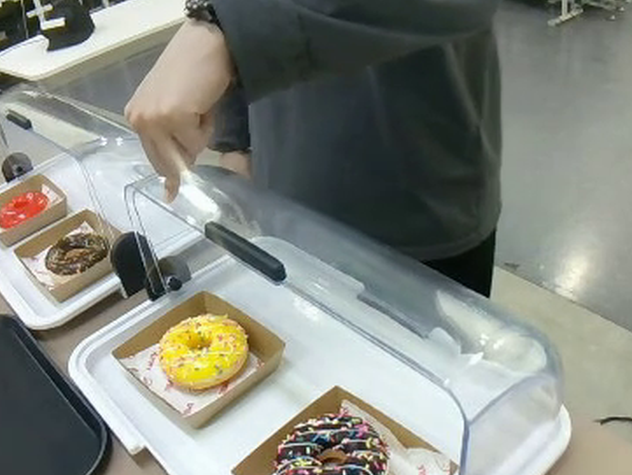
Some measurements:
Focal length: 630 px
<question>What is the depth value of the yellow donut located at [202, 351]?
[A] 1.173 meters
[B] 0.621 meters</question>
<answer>[B] 0.621 meters</answer>
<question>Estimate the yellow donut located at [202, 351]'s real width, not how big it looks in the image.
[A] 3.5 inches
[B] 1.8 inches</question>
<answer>[A] 3.5 inches</answer>
